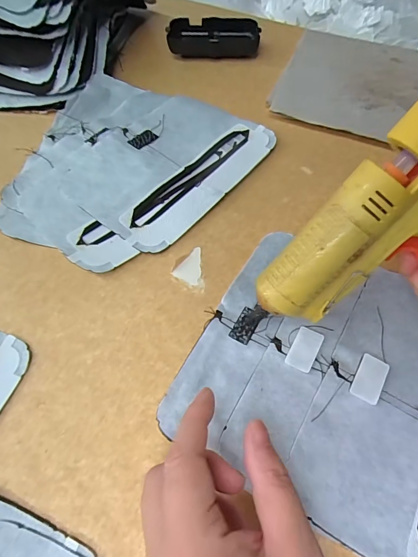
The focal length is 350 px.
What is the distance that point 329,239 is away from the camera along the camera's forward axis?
0.697 feet

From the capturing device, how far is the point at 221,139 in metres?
0.368

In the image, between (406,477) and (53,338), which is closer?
(406,477)

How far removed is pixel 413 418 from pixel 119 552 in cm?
20.3

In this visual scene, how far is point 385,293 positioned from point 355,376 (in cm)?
7.9

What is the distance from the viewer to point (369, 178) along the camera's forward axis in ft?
0.664

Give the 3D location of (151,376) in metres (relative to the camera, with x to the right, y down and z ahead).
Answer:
(-0.042, 0.072, 0.254)

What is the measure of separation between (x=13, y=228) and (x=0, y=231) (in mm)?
13

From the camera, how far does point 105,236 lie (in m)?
0.307

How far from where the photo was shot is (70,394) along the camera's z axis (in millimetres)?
249

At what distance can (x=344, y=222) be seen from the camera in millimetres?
208

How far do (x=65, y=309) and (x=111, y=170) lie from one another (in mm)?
140

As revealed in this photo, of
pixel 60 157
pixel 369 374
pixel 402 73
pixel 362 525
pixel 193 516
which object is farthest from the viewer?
pixel 402 73

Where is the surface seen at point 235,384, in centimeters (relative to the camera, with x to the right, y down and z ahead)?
(1.9, 7.7, 24.9)

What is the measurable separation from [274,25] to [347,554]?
0.592m

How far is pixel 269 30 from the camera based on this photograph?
0.485 meters

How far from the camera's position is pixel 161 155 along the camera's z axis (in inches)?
13.85

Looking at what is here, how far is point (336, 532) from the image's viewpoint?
0.200 metres

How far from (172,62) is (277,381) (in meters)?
0.417

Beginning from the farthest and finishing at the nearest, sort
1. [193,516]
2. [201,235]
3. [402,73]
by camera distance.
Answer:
[402,73]
[201,235]
[193,516]

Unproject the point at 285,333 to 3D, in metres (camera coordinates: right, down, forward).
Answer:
(0.059, 0.042, 0.266)

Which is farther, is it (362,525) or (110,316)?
(110,316)

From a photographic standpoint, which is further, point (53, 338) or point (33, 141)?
point (33, 141)
